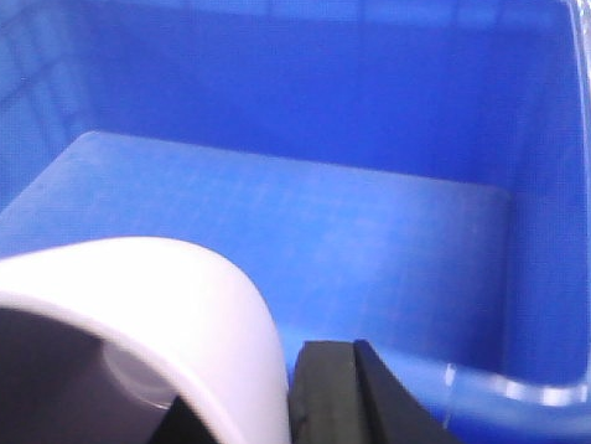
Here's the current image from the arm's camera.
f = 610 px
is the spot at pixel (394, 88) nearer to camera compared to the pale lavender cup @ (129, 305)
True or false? false
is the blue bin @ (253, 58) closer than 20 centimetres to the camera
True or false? false
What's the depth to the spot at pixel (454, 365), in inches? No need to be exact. 15 inches
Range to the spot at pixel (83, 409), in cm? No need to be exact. 15 centimetres
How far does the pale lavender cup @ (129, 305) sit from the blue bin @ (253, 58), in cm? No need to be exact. 41 centimetres
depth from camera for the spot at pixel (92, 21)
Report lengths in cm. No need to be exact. 50 centimetres
